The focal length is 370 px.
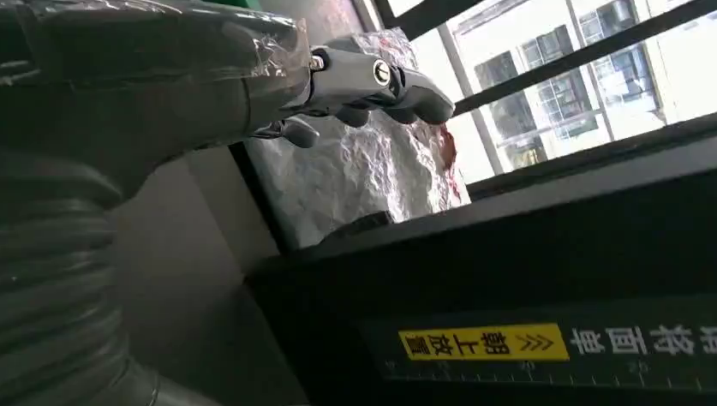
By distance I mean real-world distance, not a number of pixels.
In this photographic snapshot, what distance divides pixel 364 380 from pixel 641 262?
0.650 feet

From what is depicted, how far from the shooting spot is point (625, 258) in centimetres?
16.5

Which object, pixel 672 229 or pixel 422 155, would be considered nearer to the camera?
pixel 672 229

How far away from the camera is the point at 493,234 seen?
0.627ft

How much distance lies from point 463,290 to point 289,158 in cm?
21.8

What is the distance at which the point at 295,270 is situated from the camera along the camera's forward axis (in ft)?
0.901

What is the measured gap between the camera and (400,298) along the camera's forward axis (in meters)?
0.234

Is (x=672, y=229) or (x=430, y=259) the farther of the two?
(x=430, y=259)

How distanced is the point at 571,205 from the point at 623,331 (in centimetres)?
6.8

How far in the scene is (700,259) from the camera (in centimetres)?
15.2

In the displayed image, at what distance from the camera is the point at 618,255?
0.546ft

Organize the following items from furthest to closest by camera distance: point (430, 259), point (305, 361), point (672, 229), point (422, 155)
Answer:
point (422, 155)
point (305, 361)
point (430, 259)
point (672, 229)

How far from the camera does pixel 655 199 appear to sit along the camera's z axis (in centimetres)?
15.3

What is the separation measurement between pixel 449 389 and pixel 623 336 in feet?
0.359

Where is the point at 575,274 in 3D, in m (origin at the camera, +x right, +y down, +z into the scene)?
(0.104, 0.034, 0.178)

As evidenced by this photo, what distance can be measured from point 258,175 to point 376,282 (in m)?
0.172

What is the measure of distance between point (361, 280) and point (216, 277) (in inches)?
4.68

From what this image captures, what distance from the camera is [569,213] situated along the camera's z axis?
0.171m

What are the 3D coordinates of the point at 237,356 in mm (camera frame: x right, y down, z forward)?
(-93, 118, 283)

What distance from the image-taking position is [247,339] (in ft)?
0.965

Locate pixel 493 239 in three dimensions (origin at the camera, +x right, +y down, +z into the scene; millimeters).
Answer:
(70, 19, 192)

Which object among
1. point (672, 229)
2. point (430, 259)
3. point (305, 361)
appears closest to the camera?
point (672, 229)
